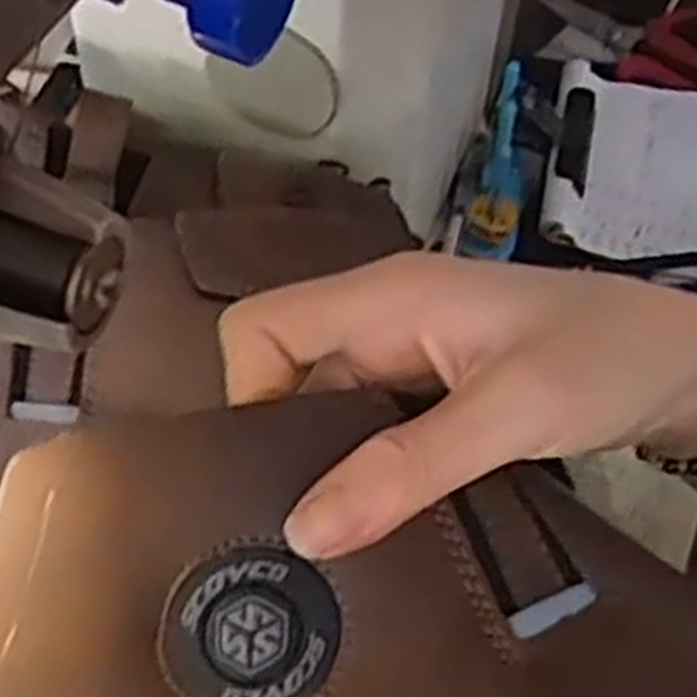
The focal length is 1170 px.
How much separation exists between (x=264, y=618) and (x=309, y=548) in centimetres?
2.0

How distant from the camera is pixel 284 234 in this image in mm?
385

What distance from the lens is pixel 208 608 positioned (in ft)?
0.838

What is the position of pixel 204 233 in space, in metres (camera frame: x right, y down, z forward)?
(-0.045, -0.036, 0.379)

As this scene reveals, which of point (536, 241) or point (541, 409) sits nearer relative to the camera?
point (541, 409)

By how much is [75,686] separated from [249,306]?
0.092 metres

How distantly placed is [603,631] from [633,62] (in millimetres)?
380

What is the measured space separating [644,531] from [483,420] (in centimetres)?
20.6

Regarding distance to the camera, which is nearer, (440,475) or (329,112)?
(440,475)

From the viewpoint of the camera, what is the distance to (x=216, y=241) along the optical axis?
1.249ft

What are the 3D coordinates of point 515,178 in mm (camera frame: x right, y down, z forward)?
(80, -81, 560)

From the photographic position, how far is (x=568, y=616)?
0.873ft

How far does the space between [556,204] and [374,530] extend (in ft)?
1.035

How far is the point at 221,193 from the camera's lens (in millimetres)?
404

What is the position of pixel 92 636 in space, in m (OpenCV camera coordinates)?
(-0.055, 0.061, 0.250)

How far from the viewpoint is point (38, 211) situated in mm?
151

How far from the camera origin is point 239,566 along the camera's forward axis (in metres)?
0.258

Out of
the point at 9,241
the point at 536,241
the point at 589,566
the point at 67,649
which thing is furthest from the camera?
the point at 536,241

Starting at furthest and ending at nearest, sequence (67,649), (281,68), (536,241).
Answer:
(536,241)
(281,68)
(67,649)

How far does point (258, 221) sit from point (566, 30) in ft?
0.980

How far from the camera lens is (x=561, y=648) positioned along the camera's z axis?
0.854 feet

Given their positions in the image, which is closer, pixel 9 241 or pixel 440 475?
pixel 9 241

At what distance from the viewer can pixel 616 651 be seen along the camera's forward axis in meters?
0.263
